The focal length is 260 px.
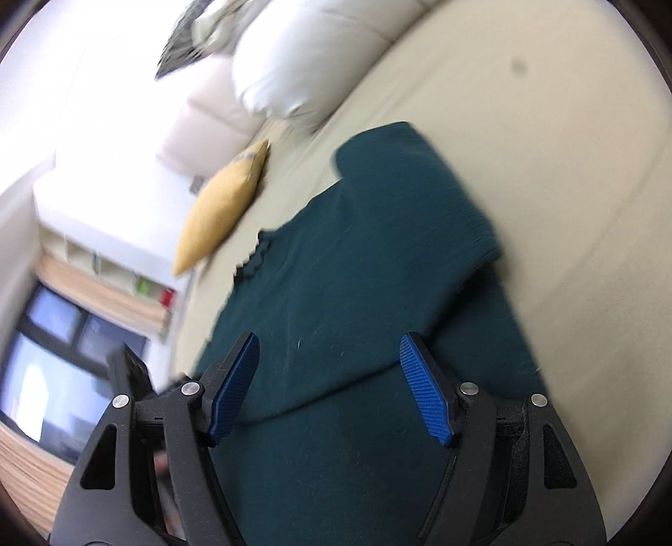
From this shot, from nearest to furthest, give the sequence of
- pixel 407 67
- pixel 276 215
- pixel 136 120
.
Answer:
pixel 407 67
pixel 276 215
pixel 136 120

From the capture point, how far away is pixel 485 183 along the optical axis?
0.135 m

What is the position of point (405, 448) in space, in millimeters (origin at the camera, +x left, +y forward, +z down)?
(-41, 108, 94)

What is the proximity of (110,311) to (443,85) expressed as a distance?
291.2 centimetres

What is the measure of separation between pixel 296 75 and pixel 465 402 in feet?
1.721

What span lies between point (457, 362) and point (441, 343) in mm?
14

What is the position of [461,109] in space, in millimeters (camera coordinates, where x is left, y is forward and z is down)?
(-116, 170, -140)

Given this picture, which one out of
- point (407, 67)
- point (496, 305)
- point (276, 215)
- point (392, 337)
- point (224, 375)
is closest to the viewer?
point (224, 375)

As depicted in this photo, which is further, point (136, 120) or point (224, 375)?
point (136, 120)

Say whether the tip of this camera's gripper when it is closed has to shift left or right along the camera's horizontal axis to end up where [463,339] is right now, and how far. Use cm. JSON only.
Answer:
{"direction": "right", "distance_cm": 6.7}

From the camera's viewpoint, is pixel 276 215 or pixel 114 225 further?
pixel 114 225

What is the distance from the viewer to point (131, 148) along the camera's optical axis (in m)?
1.462

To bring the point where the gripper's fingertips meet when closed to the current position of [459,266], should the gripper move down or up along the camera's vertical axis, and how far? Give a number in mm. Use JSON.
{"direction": "up", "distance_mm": 39}

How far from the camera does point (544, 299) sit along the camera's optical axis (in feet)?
0.288

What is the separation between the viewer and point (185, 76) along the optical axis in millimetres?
1224

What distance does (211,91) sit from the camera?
4.180ft

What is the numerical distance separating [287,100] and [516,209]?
0.458m

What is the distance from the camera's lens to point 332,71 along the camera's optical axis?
0.385 metres

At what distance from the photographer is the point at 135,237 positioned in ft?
5.878

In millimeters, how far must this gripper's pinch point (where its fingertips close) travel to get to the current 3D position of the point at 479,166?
147

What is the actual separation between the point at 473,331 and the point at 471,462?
0.083m

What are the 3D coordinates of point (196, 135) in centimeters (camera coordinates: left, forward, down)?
(93.9, 148.4, -96.3)

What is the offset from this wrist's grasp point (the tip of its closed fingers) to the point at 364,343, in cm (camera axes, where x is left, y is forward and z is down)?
(-2.2, 2.8, 0.9)

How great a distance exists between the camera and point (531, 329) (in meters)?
0.089

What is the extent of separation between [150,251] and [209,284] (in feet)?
5.509

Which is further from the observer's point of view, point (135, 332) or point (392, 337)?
point (135, 332)

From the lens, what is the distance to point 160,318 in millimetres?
2228
